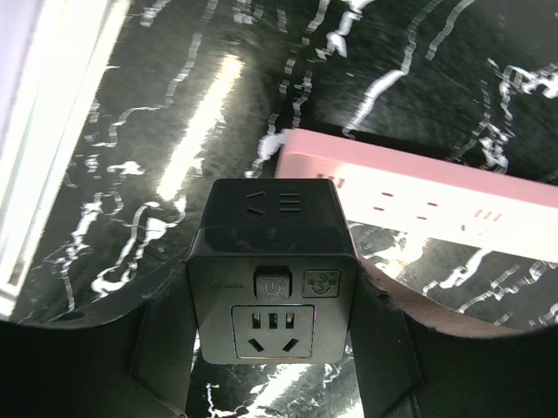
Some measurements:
Is pixel column 46, row 89 more than 0.37 m from where the picture was taken?
Answer: No.
Give me the direct distance from pixel column 507, row 99 to pixel column 46, row 89. Measure in m. No need to be exact.
Answer: ~0.28 m.
depth from camera for pixel column 132, row 15
Measure in m. No need to be exact.
Answer: ~0.19 m.
Estimate depth: pixel column 193, row 22. Measure in m. No need to be exact.
Answer: ~0.19 m.
depth of pixel column 277, row 192
Measure in m. No need to be exact.
Answer: ~0.15 m.
In this picture, how far from the camera is pixel column 507, row 99? Measure in m. No need to be exact.
Answer: ~0.20 m.
